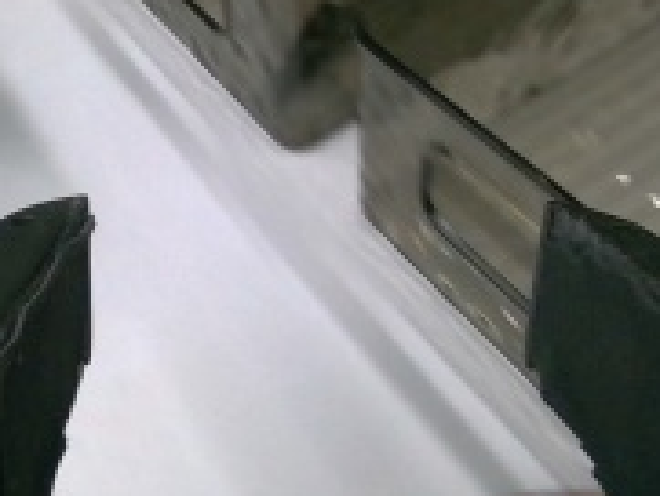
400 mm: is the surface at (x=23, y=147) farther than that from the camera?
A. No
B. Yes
A
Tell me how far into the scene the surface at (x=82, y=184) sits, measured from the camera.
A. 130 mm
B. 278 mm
B
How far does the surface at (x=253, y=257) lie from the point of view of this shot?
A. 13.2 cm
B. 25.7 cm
B
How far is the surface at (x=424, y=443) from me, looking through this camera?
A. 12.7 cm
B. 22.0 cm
B
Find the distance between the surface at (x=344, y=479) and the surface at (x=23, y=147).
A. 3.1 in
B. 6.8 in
B
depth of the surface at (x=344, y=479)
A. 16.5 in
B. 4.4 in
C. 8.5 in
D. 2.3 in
C
